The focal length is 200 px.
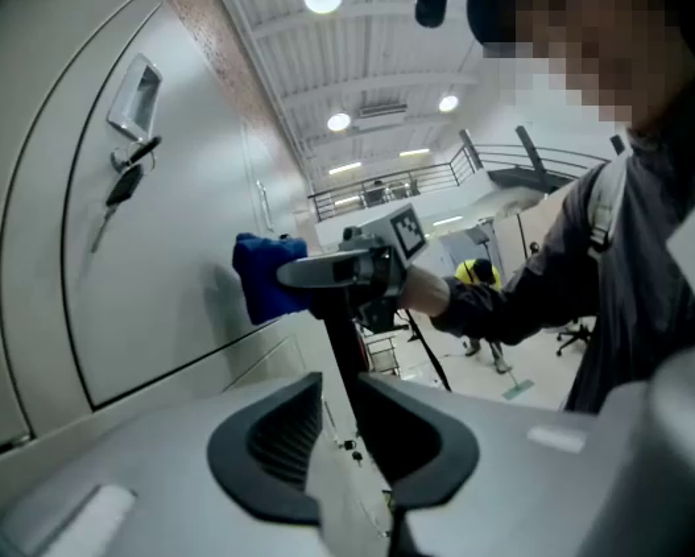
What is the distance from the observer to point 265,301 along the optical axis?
15.9cm

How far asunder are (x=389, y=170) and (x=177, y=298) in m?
5.853

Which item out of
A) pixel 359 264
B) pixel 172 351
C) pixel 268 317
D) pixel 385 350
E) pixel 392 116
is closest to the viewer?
pixel 172 351

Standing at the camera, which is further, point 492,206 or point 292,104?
point 492,206

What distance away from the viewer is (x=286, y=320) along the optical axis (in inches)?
13.03

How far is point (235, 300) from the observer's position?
0.198 metres

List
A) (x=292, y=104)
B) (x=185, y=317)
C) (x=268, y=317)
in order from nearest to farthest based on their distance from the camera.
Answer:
(x=185, y=317)
(x=268, y=317)
(x=292, y=104)

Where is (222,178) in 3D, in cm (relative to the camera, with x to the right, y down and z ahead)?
(-16.7, -13.6, 22.5)

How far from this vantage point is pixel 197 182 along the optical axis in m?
0.168

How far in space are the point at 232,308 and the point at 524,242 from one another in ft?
15.956

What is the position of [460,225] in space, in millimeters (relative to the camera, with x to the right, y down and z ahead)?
(2996, -1417, 4802)

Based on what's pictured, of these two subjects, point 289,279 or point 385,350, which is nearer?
point 289,279

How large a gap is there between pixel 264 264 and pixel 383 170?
18.889 ft

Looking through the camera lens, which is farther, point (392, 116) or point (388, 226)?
point (392, 116)

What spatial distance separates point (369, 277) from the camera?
22.2 centimetres

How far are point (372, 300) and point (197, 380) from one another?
186 millimetres

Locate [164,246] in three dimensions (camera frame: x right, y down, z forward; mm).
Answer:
(-136, -25, 115)

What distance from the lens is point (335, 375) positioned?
558mm

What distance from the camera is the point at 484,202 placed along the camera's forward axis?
4.175 m

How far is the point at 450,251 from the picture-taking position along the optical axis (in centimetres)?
398.5

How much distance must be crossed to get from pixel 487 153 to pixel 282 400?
548.6cm

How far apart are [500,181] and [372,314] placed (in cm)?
538.7

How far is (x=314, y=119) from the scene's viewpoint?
3658 millimetres
